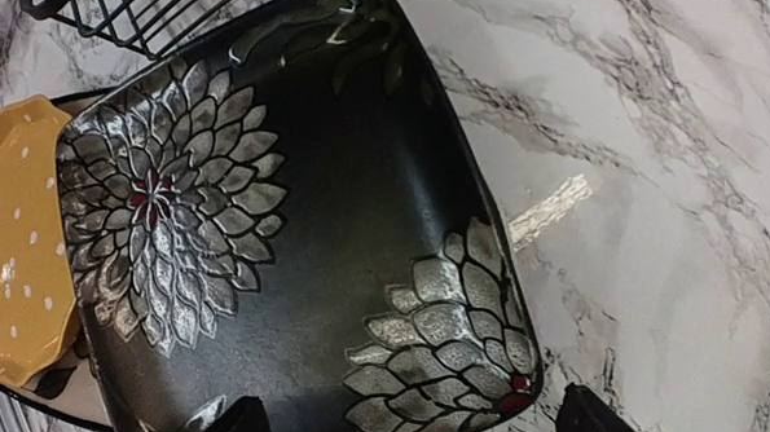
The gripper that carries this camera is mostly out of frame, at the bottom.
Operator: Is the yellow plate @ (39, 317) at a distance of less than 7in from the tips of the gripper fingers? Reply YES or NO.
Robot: NO.
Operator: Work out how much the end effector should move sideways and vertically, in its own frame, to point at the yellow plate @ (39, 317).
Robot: Left by 9.1in, down by 2.9in.
